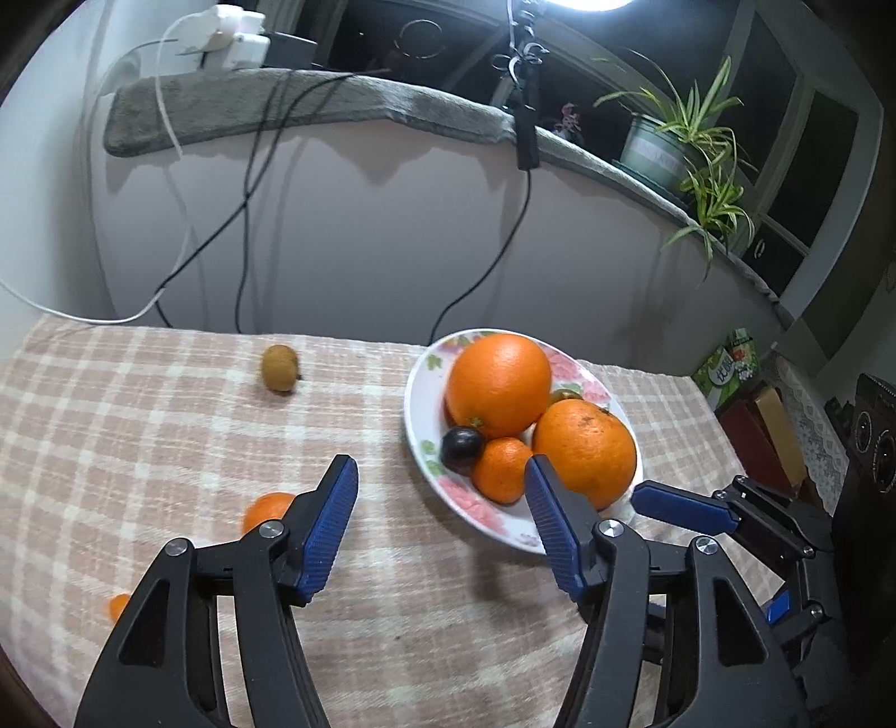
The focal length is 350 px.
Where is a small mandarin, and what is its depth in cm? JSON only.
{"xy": [500, 470], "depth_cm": 18.0}
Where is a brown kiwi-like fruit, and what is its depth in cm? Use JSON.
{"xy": [278, 367], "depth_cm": 20.0}
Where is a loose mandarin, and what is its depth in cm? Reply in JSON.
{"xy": [268, 509], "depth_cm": 13.0}
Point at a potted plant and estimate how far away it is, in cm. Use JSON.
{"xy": [666, 145], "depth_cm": 35.1}
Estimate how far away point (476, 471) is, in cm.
18.7
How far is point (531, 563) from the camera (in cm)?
18.1
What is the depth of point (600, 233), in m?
0.396
